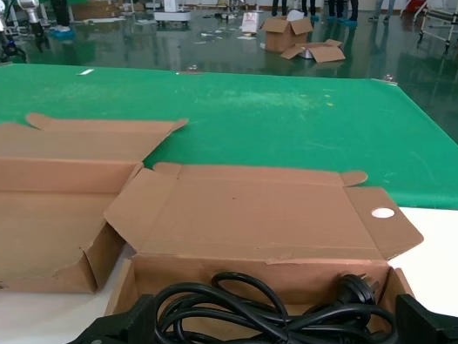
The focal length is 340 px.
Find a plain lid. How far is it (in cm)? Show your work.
Position in the image: (272, 215)
Opposite edges: (109, 208), (408, 221)
Size in the image = sqrt((408 - 109)**2 + (221 - 208)**2) = 299 px
Actual size ~ 32.0 cm
Distance = focal length * actual size / size in the image = 340 * 32.0 / 299 = 36.4 cm
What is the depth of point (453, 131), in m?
2.154
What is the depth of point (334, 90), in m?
0.839
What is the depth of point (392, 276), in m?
0.311
